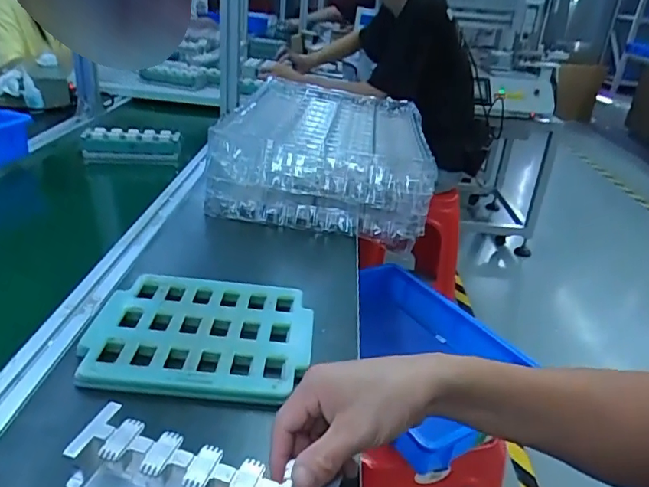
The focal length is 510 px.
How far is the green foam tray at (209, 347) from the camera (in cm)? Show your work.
Edge pixels: (79, 339), (310, 361)
True span ≈ 24.7 cm
Span in the image = √((310 - 79)² + (361 - 339)²) = 232 px
Depth = focal length × true span / span in the image = 510 × 24.7 / 232 = 54.3 cm
